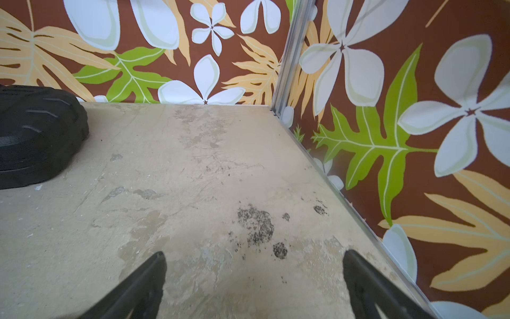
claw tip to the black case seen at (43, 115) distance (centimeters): 31.1
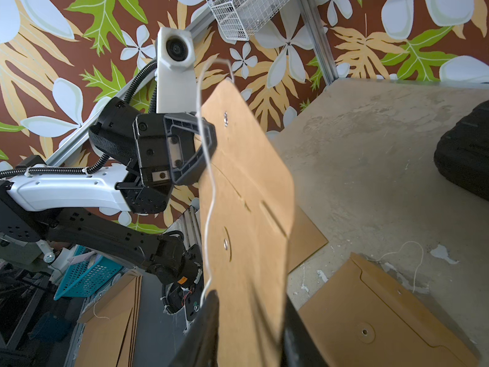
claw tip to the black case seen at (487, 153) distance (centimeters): 40.8
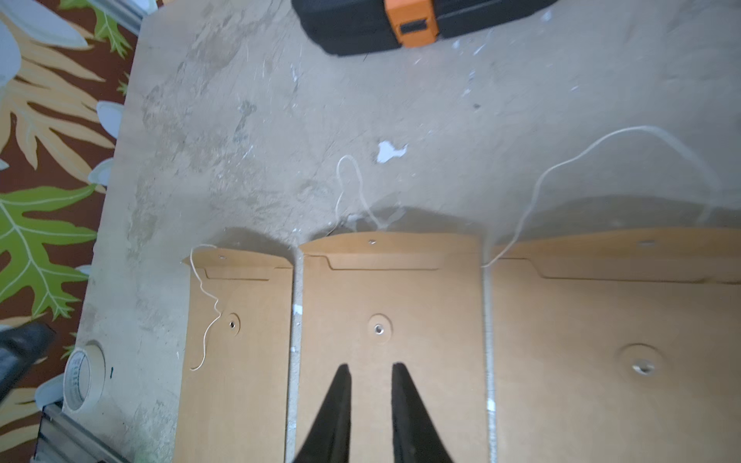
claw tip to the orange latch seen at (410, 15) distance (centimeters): 25.9
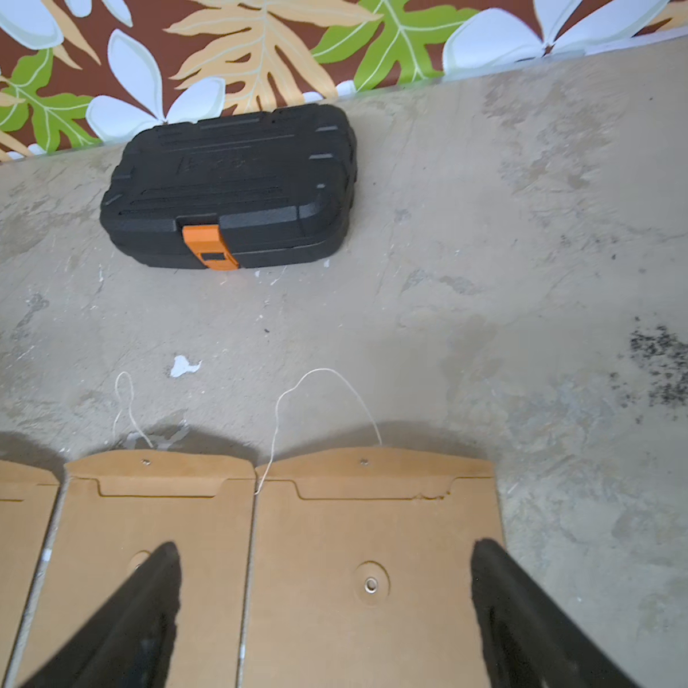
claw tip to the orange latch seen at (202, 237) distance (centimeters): 31.8
